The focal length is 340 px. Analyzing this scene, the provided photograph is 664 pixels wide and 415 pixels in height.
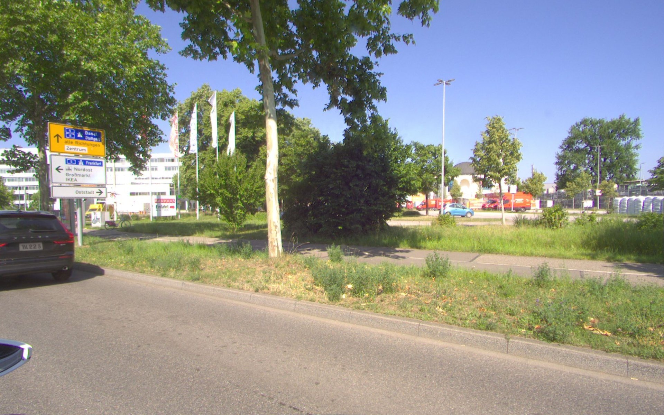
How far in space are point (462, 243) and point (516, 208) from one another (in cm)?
5240

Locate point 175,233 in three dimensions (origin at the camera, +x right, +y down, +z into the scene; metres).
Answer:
(-9.68, 1.15, 20.91)

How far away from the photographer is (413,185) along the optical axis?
49.3 ft

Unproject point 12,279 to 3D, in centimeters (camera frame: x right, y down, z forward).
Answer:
(-759, 151, 805)

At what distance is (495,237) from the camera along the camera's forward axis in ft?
40.2

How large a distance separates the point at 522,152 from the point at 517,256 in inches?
430

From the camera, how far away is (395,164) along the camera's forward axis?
15632 mm

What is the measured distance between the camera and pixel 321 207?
50.2 feet

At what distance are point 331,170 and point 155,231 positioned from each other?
13.8 meters

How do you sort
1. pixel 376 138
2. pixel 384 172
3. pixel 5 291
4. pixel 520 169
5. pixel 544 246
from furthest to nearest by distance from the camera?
pixel 520 169, pixel 384 172, pixel 544 246, pixel 376 138, pixel 5 291

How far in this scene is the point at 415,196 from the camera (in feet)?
53.2

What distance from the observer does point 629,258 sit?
9.32 metres

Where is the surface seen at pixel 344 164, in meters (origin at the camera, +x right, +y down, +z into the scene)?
(0.49, -2.00, 14.39)

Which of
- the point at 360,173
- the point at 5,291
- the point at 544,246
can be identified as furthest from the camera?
the point at 360,173

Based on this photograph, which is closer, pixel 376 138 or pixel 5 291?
pixel 5 291

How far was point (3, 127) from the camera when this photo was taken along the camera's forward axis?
609 inches

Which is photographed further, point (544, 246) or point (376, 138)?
point (544, 246)

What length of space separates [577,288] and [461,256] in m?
4.61

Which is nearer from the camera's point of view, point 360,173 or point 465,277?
point 465,277

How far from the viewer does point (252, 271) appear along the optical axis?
7.63 m

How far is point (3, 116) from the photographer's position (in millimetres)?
15653

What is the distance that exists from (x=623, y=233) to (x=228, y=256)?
12327 mm

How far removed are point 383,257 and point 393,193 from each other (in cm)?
477
